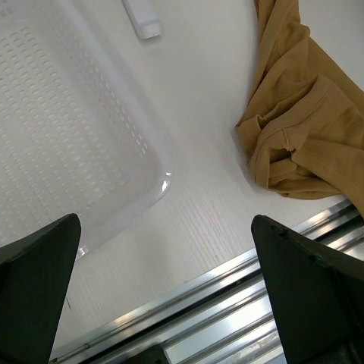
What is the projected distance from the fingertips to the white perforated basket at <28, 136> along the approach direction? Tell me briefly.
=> I'd say 0.202 m.
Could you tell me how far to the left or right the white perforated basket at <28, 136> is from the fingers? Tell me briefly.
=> 0.180 m left to line up with the white perforated basket at <28, 136>.
